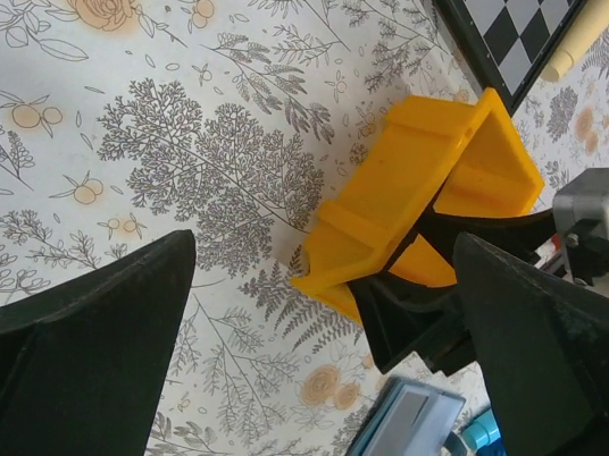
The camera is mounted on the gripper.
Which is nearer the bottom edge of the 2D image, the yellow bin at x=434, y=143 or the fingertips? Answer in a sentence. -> The fingertips are nearer the bottom of the 2D image than the yellow bin at x=434, y=143.
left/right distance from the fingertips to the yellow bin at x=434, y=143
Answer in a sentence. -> With respect to the gripper tips, the lateral displacement of the yellow bin is 7.0 centimetres to the right.
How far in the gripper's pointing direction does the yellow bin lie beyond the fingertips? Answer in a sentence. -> Looking down the gripper's axis, the fingertips are behind the yellow bin by 12.6 centimetres.
